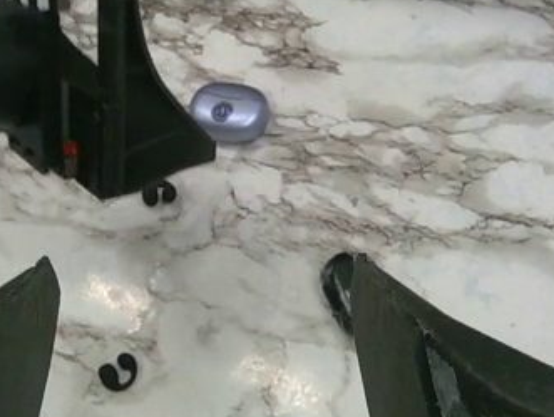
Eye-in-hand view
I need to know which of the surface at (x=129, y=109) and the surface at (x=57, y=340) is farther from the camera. It would be the surface at (x=57, y=340).
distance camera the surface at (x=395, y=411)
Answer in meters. The camera is 0.116 metres from the surface at (x=395, y=411).
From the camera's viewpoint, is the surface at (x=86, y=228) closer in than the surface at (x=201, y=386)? No
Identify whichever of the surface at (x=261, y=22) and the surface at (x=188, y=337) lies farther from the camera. The surface at (x=261, y=22), it's more distant.
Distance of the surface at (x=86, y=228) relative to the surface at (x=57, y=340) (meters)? Straight line: 0.089 metres.
